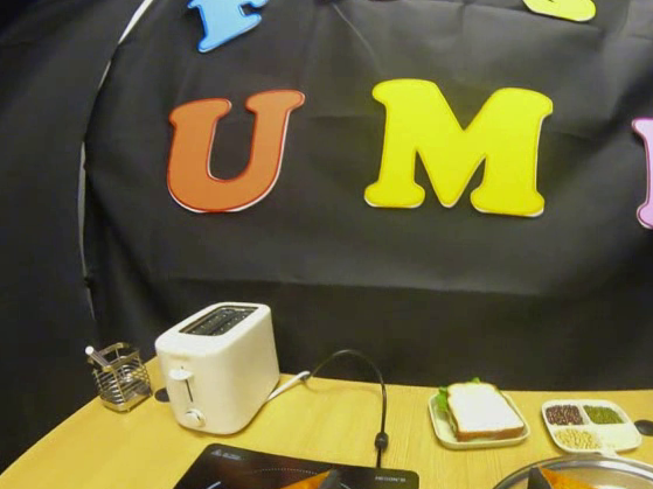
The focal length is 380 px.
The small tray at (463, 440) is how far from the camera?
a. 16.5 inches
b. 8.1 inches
a.
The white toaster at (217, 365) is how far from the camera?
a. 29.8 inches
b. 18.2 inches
b.
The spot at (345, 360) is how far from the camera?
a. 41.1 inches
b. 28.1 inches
b.
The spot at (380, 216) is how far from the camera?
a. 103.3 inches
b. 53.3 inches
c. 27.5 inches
c.
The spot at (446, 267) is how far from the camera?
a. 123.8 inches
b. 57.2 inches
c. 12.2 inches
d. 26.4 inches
d.
